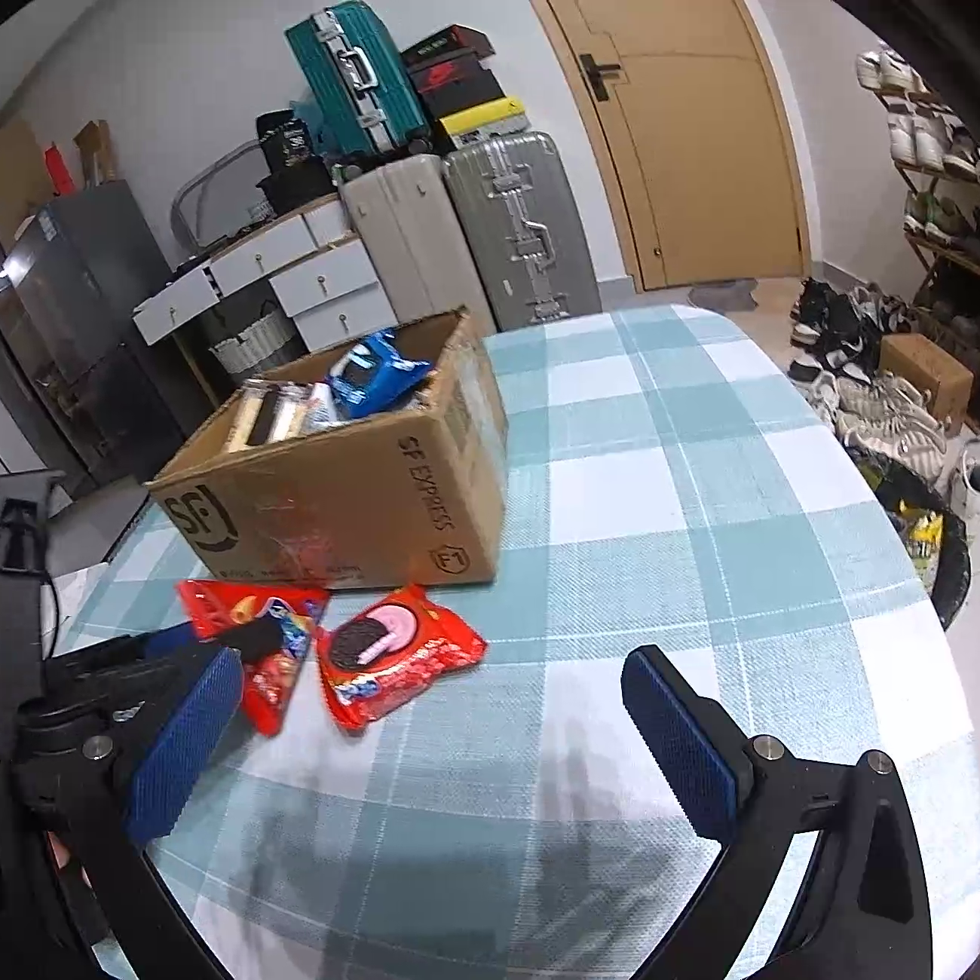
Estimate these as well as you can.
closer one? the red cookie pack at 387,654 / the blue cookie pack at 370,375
For the red cookie pack at 387,654 versus the blue cookie pack at 370,375, closer to the camera is the red cookie pack.
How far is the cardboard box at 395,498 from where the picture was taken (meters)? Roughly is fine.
The cardboard box at 395,498 is at a depth of 0.22 meters.
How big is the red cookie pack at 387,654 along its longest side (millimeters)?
Tip to tip, the red cookie pack at 387,654 measures about 74 millimeters.
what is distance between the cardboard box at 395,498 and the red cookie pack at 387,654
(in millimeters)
A straight line from the cardboard box at 395,498 to the red cookie pack at 387,654 would be 75 millimeters long.
